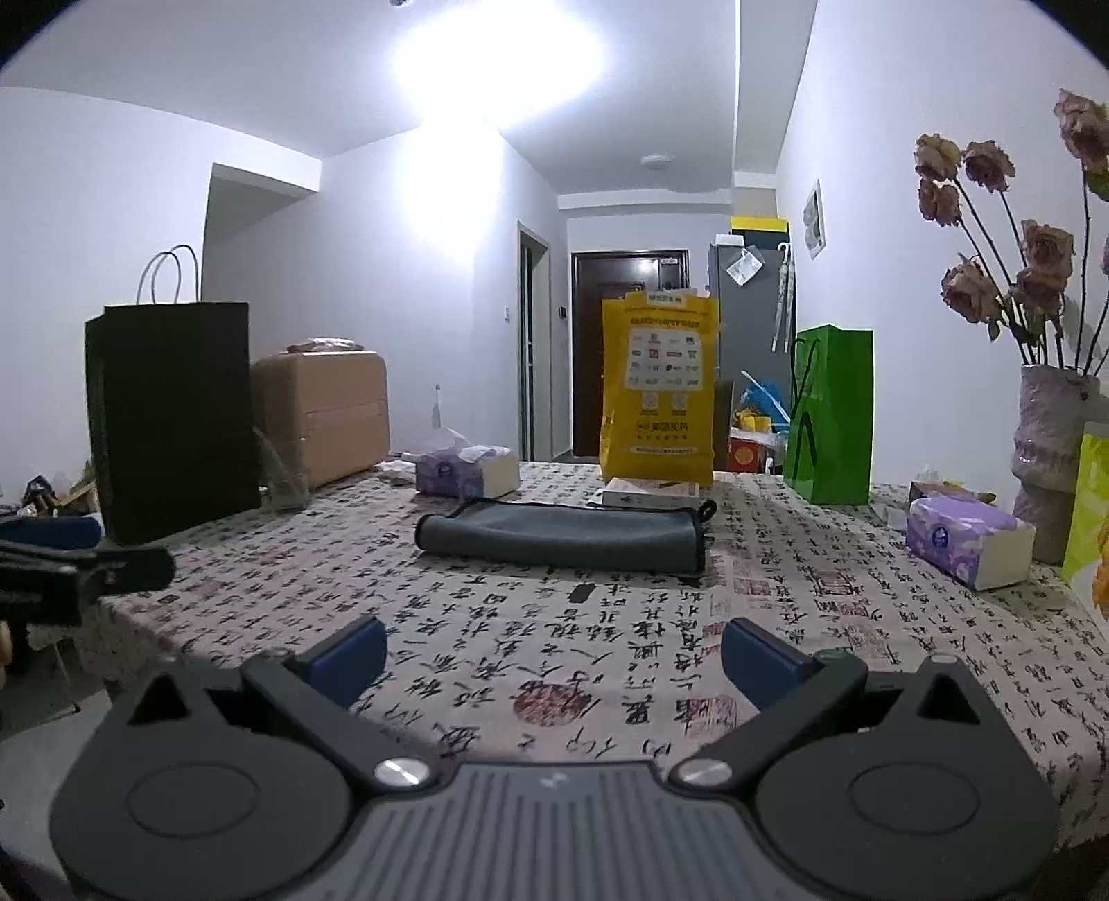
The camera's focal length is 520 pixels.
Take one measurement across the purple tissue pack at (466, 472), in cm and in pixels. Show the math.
True size ≈ 16.1 cm
Endpoints: (416, 475), (518, 469)
Size in the image = √((518 − 416)² + (475 − 469)²) = 102 px
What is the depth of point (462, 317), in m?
3.109
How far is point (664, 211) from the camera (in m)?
4.522
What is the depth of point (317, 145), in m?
2.857
